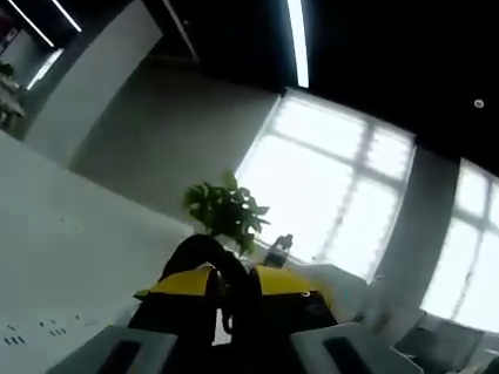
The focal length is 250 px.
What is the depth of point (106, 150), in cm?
299.3
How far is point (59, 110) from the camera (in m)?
2.063
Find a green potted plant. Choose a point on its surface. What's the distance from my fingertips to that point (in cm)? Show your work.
Where the fingertips would meet: pixel (222, 249), depth ≈ 12.4 cm
Green potted plant: pixel (228, 212), depth ≈ 94.9 cm
Ahead = object depth − fingertip depth = 94.9 − 12.4 = 82.5 cm
Right of the fingertips ≈ 0.5 cm
Down from the fingertips ≈ 17.9 cm
Distance = √(ahead² + right² + down²) = √(82.5² + 0.5² + 17.9²) = 84.4 cm
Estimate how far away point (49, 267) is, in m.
0.234
